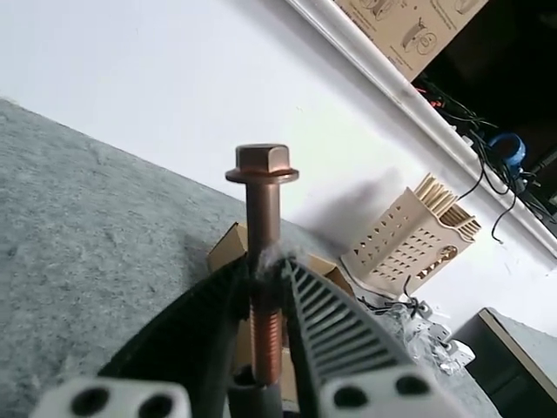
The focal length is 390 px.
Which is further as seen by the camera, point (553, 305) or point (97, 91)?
point (553, 305)

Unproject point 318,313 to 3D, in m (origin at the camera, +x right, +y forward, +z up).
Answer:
(0.010, 0.100, -0.026)

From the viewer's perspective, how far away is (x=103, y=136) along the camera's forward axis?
16.99 inches

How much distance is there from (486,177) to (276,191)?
2.257ft

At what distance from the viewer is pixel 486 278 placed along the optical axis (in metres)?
0.927

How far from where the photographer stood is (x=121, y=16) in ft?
1.204

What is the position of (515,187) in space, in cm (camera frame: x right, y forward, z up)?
(43.9, 72.9, 3.9)

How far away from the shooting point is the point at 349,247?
0.662 meters

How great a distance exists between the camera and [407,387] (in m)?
0.076

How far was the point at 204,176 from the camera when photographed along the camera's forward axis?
51.0 cm

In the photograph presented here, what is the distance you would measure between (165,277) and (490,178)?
0.611m

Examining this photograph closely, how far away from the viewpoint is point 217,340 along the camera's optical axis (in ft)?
0.304

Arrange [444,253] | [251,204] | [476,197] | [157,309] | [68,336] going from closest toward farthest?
[251,204] → [68,336] → [157,309] → [444,253] → [476,197]

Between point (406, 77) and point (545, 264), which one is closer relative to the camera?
point (406, 77)

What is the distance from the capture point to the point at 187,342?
0.300 ft

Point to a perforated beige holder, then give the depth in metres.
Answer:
(418,236), 0.579 metres

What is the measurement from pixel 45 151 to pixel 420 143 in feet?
1.683
